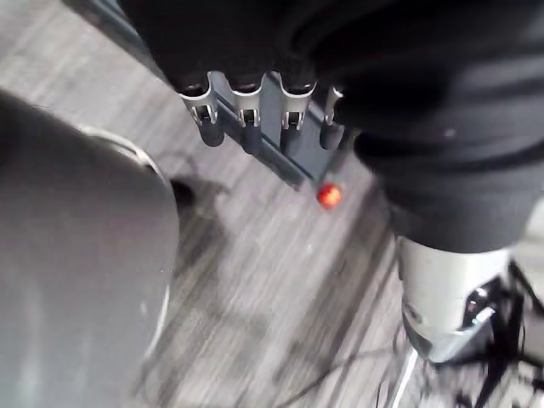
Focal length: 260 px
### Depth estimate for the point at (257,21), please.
around 6.3 cm

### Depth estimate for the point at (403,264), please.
around 9.8 cm

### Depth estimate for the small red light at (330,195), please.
around 72.7 cm

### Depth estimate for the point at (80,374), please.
around 13.2 cm

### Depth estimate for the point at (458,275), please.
around 8.5 cm

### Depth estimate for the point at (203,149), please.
around 59.3 cm

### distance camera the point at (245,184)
around 64.6 cm

